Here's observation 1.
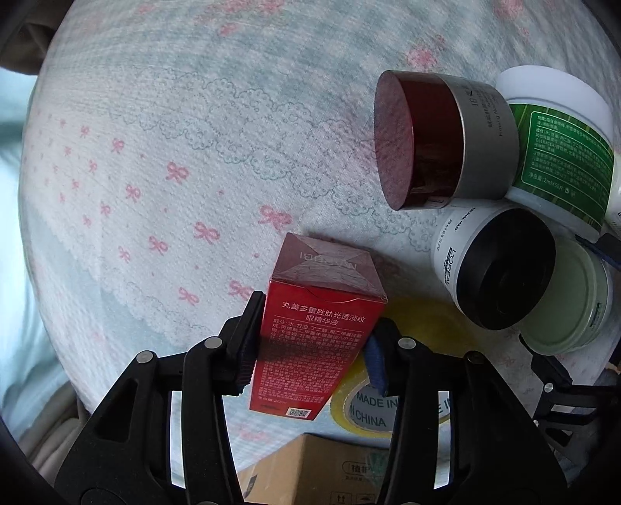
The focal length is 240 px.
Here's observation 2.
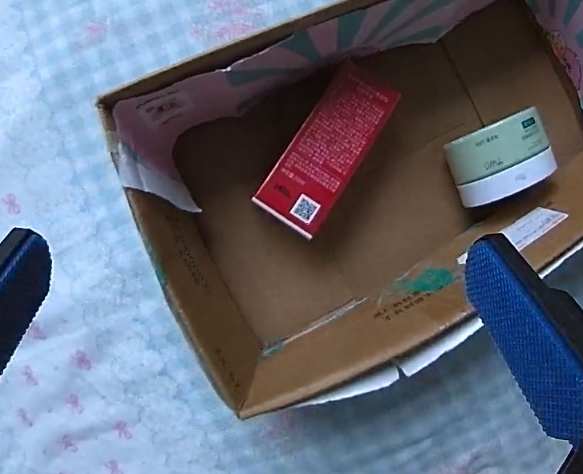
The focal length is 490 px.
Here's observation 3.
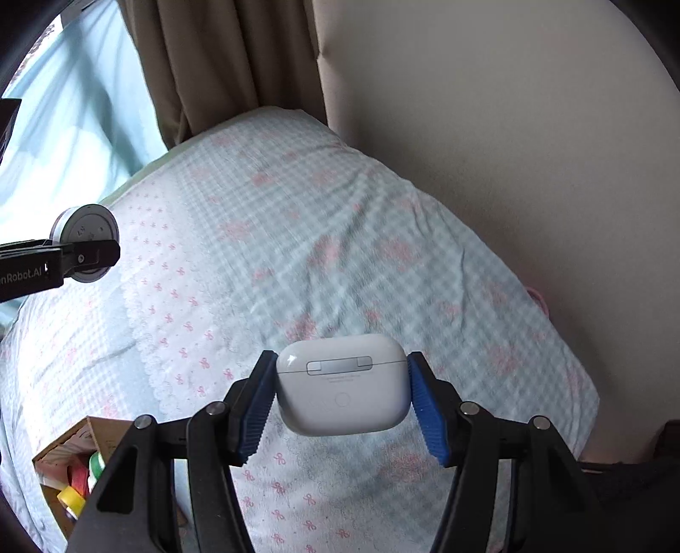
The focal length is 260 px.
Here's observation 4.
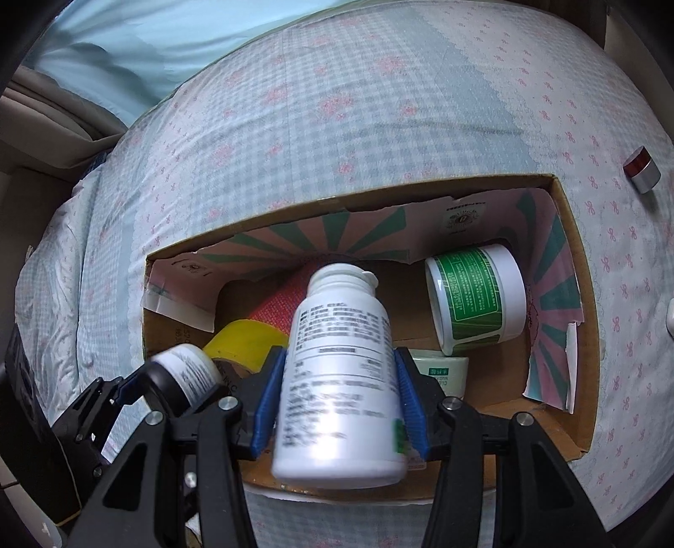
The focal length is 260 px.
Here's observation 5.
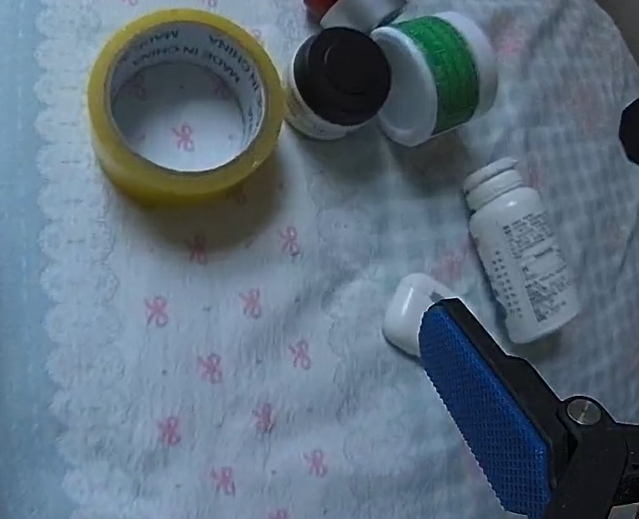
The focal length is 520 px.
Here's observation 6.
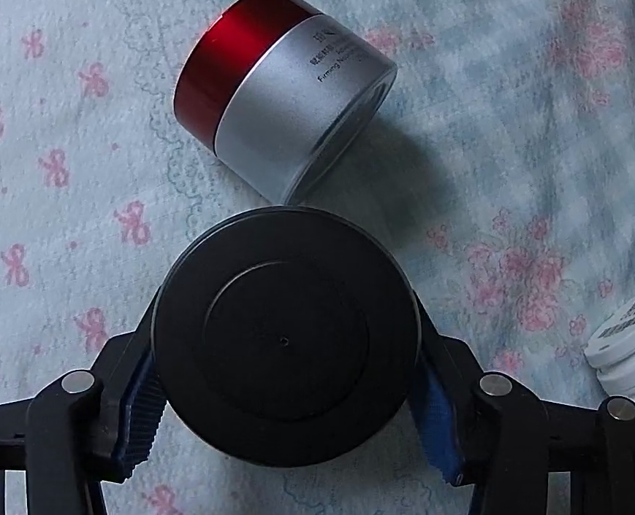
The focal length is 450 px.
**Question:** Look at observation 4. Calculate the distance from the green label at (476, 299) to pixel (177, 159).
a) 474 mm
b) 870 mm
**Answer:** a)

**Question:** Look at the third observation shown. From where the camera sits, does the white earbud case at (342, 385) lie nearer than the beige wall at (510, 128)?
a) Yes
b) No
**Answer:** a)

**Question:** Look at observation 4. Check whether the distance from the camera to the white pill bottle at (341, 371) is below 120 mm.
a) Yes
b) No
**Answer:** a)

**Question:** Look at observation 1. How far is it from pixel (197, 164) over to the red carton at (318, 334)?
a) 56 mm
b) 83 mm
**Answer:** b)

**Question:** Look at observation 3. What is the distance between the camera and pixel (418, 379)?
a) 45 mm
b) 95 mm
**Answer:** b)

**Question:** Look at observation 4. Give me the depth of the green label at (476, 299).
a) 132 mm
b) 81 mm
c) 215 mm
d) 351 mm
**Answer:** a)

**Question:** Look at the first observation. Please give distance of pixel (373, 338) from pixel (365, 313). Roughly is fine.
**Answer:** 14 mm.

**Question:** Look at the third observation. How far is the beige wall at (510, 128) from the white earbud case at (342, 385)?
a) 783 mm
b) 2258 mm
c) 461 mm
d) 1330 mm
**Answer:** c)

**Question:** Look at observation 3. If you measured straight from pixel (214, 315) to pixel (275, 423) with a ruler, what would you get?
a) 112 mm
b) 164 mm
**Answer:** b)

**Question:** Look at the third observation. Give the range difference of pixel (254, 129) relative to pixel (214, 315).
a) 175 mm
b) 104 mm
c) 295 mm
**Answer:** a)

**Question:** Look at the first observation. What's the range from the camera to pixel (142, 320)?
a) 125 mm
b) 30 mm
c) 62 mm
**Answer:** a)

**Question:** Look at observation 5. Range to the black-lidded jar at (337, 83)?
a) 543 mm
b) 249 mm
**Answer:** b)

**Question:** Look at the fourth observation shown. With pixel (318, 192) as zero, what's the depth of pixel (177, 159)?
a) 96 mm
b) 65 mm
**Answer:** a)

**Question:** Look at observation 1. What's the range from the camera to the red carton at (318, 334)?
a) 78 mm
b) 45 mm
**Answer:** a)

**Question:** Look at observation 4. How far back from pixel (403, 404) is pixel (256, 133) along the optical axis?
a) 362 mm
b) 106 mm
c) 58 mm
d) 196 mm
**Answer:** d)

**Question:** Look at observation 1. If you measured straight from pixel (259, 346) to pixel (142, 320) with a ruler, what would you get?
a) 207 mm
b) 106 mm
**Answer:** b)

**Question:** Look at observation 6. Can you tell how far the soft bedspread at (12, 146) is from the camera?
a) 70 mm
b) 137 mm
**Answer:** b)

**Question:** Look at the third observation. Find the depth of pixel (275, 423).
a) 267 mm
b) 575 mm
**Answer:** a)

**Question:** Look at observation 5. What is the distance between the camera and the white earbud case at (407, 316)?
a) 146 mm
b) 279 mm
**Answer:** b)

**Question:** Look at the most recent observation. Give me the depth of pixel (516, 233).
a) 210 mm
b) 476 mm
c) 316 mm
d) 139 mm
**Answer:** d)

